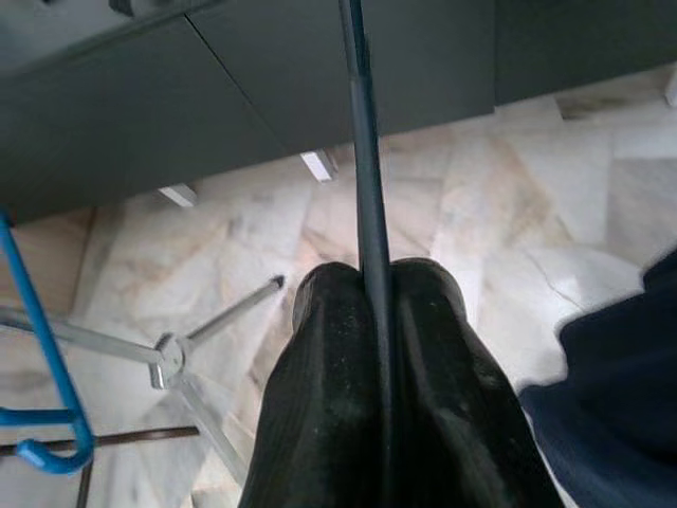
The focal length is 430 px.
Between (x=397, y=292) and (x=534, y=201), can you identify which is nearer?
(x=397, y=292)

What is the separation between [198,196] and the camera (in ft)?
3.836

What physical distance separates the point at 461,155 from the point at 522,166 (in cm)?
12.9

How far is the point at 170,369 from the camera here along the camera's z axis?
0.651 meters

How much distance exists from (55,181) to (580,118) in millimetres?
1091

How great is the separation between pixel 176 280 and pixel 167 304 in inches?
2.43

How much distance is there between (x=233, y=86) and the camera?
644 millimetres

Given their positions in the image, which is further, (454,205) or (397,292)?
(454,205)

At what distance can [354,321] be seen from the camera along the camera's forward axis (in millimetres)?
70

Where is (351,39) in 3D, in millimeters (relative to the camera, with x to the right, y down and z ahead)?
(2, -46, 92)

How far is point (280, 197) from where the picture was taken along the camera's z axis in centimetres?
107.2

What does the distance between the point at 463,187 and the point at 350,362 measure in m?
0.908

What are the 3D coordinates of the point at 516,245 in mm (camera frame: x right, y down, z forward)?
(339, -15, 843)

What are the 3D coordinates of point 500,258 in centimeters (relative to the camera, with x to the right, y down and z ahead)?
(30.8, 1.2, 84.4)

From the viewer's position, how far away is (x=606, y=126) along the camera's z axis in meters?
0.865

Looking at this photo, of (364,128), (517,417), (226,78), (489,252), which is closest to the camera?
(517,417)

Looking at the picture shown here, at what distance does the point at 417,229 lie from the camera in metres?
0.925

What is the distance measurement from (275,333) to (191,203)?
0.450 meters

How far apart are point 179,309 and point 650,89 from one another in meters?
1.140

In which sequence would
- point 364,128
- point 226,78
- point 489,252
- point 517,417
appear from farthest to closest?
point 489,252, point 226,78, point 364,128, point 517,417

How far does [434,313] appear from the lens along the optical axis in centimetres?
7.0

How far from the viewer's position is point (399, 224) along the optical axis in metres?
0.941
